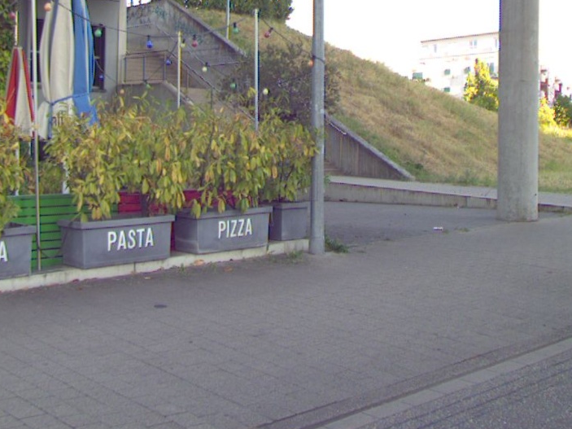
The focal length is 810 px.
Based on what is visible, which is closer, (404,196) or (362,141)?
(404,196)

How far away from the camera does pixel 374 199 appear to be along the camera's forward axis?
1673cm

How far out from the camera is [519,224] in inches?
460

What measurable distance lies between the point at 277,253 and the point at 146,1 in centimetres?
2096

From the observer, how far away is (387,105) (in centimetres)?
2590

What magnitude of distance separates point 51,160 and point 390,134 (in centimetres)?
1640

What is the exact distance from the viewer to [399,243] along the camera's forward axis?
9.67 m

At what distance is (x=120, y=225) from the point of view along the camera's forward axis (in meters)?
7.40

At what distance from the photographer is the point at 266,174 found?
8440mm

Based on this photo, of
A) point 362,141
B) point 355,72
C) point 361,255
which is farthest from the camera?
point 355,72

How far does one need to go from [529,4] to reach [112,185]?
785 cm

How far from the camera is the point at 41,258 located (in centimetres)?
746

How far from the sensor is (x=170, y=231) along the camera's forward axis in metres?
7.85

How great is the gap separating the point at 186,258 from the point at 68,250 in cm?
121

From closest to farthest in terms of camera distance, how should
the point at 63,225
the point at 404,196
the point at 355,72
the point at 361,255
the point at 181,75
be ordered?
the point at 63,225 < the point at 361,255 < the point at 404,196 < the point at 181,75 < the point at 355,72

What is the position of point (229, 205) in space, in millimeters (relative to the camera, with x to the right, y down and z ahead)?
(-632, -103, 8856)

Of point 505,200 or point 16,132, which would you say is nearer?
point 16,132

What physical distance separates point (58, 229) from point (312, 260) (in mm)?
2588

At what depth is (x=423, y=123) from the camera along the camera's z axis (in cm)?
2512

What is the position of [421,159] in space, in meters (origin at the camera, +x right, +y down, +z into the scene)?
(3.54, -1.39, 21.37)

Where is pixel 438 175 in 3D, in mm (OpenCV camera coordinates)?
(3792, -964, 20455)

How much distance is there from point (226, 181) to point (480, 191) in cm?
912

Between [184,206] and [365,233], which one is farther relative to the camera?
[365,233]
